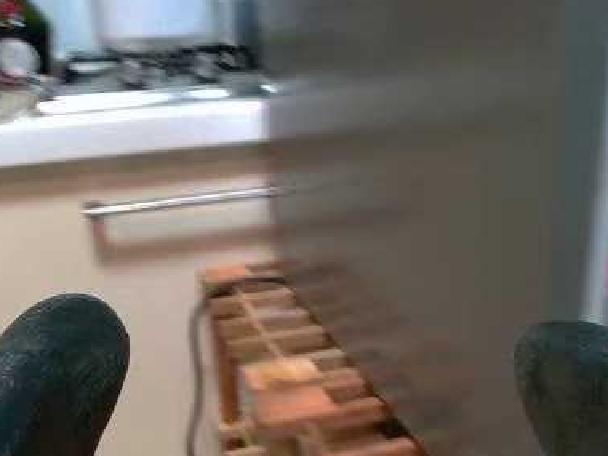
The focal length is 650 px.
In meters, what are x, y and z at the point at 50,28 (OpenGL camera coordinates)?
(-0.364, 0.285, -0.929)

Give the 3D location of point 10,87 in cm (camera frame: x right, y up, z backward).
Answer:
(-38.8, 18.5, -84.9)

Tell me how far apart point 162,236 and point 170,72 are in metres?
0.209

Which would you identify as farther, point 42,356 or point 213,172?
point 213,172

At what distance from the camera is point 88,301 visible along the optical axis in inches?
3.67

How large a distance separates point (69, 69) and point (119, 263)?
1.164 ft

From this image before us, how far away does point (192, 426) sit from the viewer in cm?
68.3

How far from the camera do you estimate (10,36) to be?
898mm

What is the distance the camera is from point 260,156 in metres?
0.636

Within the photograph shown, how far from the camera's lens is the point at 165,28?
862 mm

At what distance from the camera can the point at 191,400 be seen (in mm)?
675

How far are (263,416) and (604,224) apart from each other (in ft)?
0.792

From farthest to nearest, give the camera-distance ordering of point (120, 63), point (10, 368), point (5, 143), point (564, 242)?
point (120, 63) > point (5, 143) > point (564, 242) > point (10, 368)

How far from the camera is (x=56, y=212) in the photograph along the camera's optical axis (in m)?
0.593

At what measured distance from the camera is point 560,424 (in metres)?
0.089

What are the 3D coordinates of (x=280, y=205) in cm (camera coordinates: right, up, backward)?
(-2.2, 1.9, -61.4)

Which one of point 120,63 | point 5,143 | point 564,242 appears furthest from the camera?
point 120,63

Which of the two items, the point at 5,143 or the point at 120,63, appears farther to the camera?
the point at 120,63

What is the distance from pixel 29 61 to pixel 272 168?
0.492m

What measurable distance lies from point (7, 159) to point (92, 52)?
43.0 cm

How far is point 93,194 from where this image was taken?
1.965ft

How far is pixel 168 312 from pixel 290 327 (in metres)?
0.163

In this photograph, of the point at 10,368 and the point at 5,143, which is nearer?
the point at 10,368
